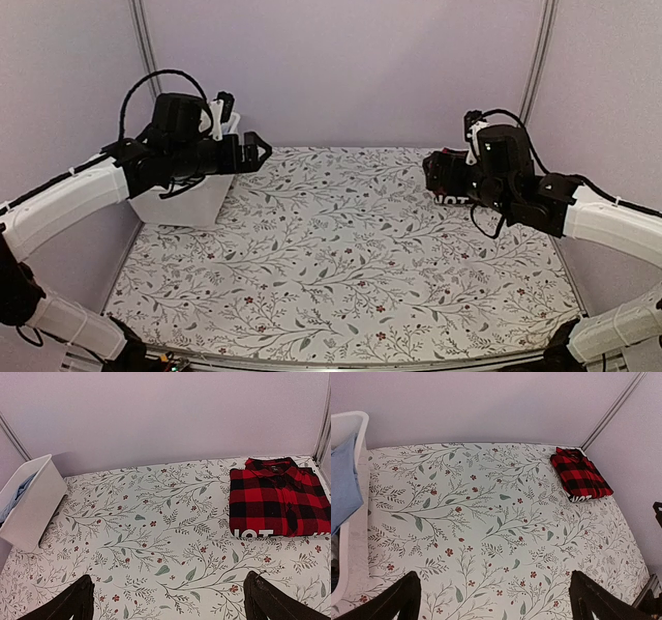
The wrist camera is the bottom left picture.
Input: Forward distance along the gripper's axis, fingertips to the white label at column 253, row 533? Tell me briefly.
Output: It's 0.19 m.
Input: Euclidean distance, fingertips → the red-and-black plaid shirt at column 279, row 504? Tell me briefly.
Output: roughly 0.33 m
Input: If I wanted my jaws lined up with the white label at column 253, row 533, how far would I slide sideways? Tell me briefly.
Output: Just about 0.18 m right.
